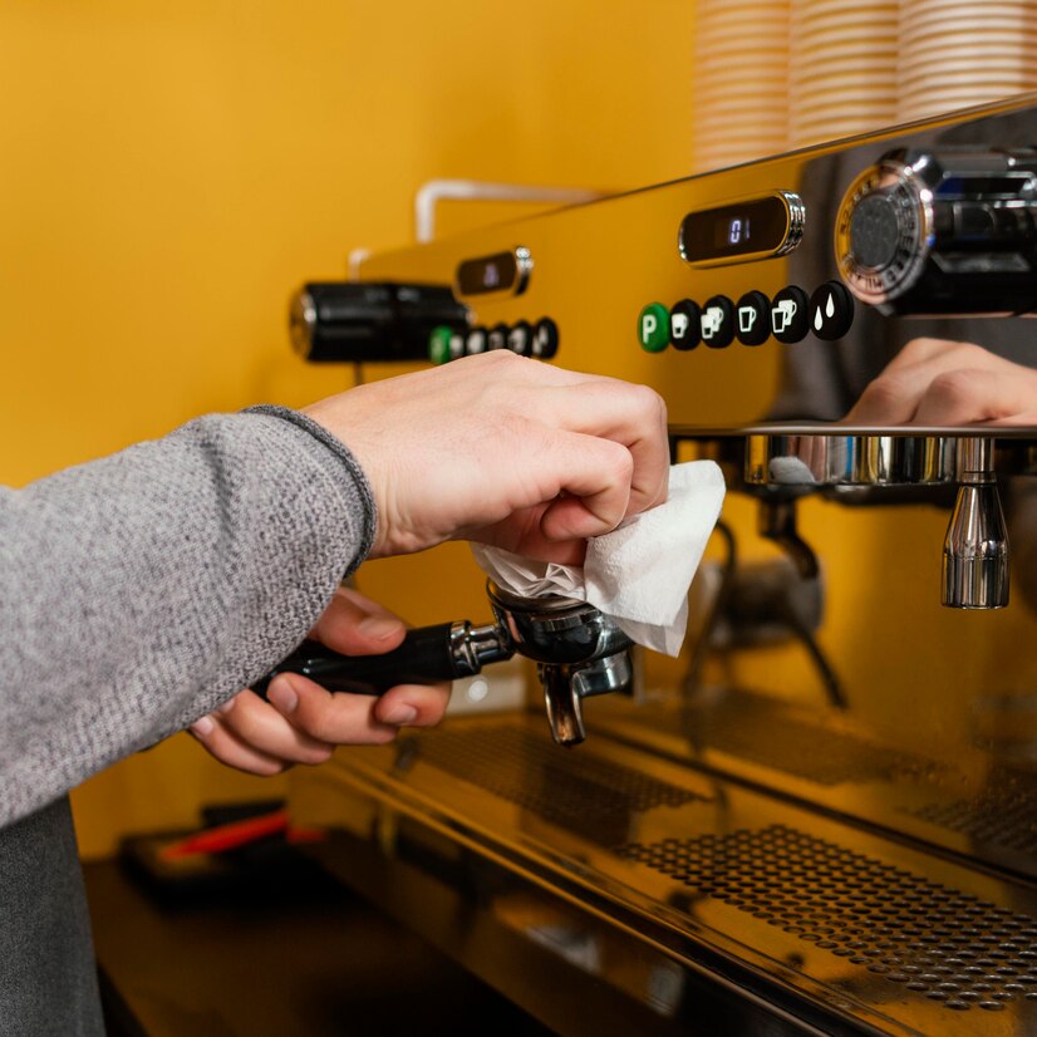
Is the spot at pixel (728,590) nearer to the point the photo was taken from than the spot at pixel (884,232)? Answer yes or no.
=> no
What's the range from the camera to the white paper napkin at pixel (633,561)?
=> 963 millimetres
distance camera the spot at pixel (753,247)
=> 994 millimetres
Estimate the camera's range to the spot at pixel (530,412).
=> 913 millimetres
